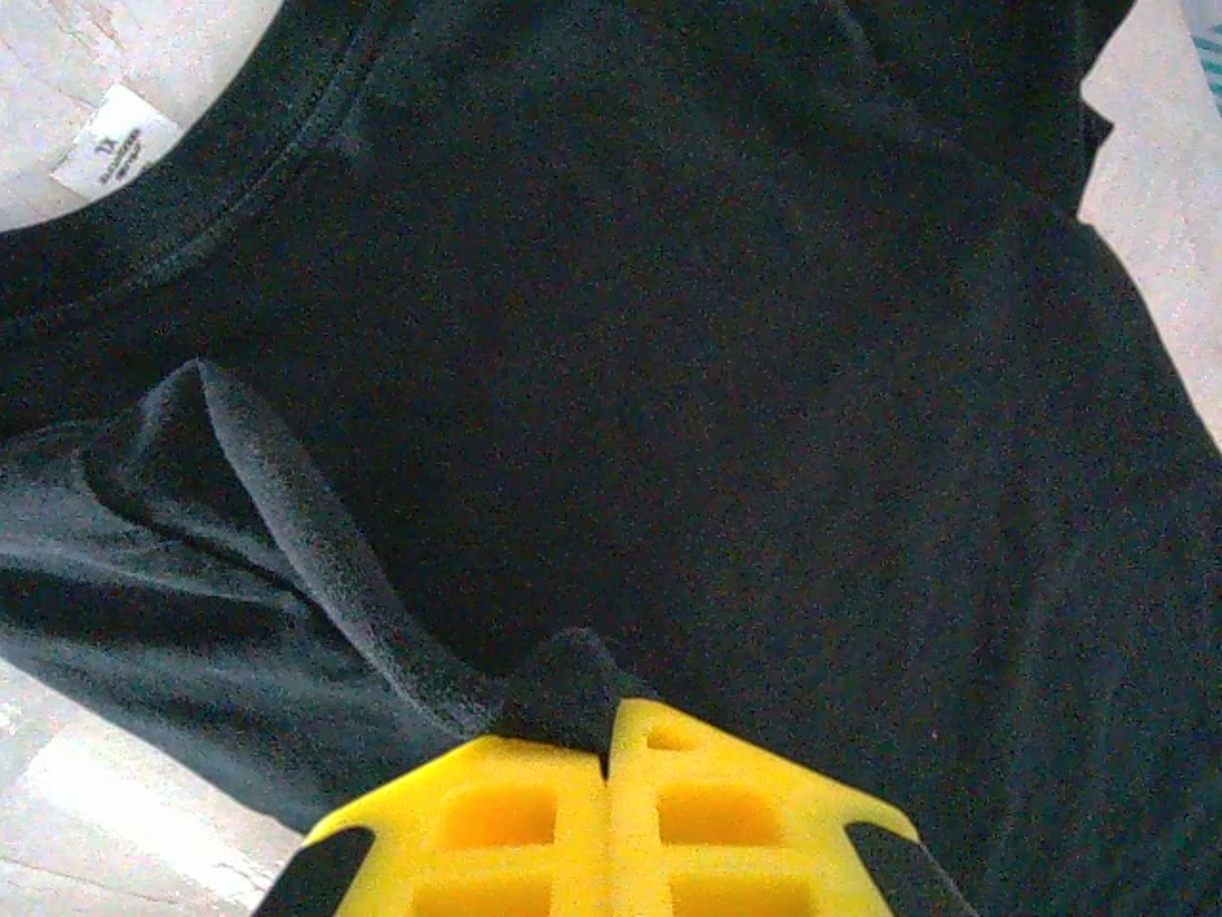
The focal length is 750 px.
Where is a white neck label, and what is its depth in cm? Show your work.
Location: (115, 144)
Edge pixels: (79, 195), (152, 104)
Size in the image = √((152 - 79)² + (195 - 104)²) = 117 px
Physical size ≈ 3.1 cm
Distance = focal length · physical size / size in the image = 750 · 3.1 / 117 = 19.9 cm
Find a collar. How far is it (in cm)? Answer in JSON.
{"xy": [249, 211], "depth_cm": 20.8}
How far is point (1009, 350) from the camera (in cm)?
31.7
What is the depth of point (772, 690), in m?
0.30
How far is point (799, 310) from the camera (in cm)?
27.7
